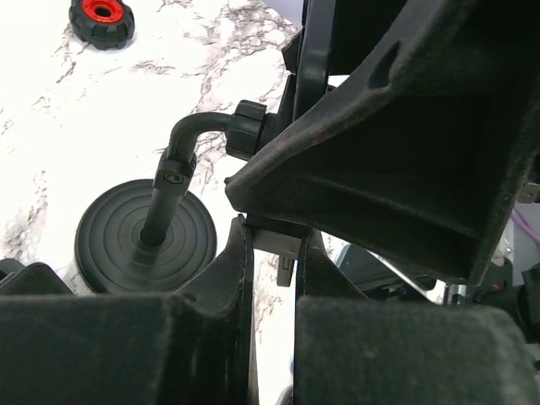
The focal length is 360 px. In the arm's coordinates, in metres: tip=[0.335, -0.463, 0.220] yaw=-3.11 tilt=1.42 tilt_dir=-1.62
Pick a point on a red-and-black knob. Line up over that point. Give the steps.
Red-and-black knob: pixel (104, 21)
Where the gripper would land: (191, 315)
Gap right in the picture ≈ -0.129 m
Gap up in the picture ≈ 0.257 m
Picture right, in the arm's axes = (cos(yaw), sin(yaw)) = (cos(-3.11), sin(-3.11)) = (-1.000, -0.032)
Picture up, in the arm's axes = (-sin(yaw), cos(yaw)) = (0.032, -1.000)
Move = gap right * picture right + gap up * picture up = -0.129 * (-1.000, -0.032) + 0.257 * (0.032, -1.000) = (0.137, -0.253) m
Goal = tip + move = (0.335, -0.463) + (0.137, -0.253) = (0.472, -0.716) m
Length of the move = sqrt(0.137^2 + (-0.253)^2) = 0.288 m
Lined up to begin with (within 0.02 m)? 0.288 >= 0.02, so no
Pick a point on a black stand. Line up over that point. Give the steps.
Black stand: pixel (146, 234)
Where the gripper would land: (191, 315)
Gap right in the picture ≈ -0.048 m
Gap up in the picture ≈ 0.050 m
Picture right, in the arm's axes = (cos(yaw), sin(yaw)) = (cos(-3.11), sin(-3.11)) = (-1.000, -0.032)
Picture up, in the arm's axes = (-sin(yaw), cos(yaw)) = (0.032, -1.000)
Move = gap right * picture right + gap up * picture up = -0.048 * (-1.000, -0.032) + 0.050 * (0.032, -1.000) = (0.050, -0.048) m
Goal = tip + move = (0.335, -0.463) + (0.050, -0.048) = (0.385, -0.511) m
Length of the move = sqrt(0.050^2 + (-0.048)^2) = 0.069 m
Lined up to begin with (within 0.02 m)? 0.069 >= 0.02, so no
